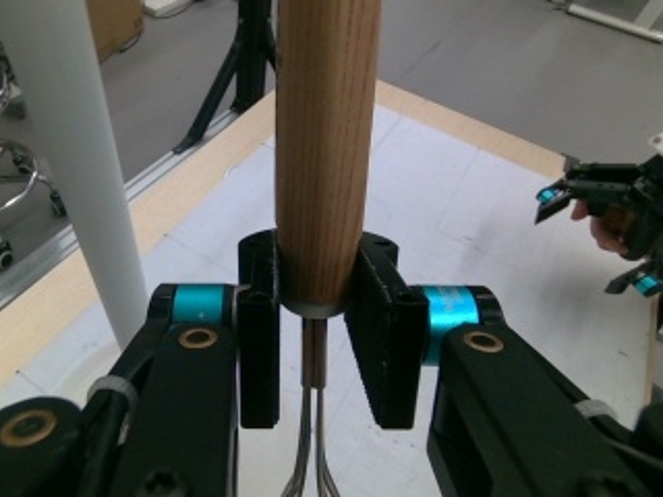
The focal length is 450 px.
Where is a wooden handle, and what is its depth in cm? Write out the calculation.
Location: (328, 145)
Opposite edges: (276, 155), (367, 160)
Apparent size = sqrt((367 - 276)^2 + (160 - 155)^2) = 91 px
Real size ≈ 1.8 cm
Distance = focal length * real size / apparent size = 450 * 1.8 / 91 = 8.9 cm
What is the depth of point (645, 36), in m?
2.548
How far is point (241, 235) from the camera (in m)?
0.520
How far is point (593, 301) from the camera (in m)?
0.513
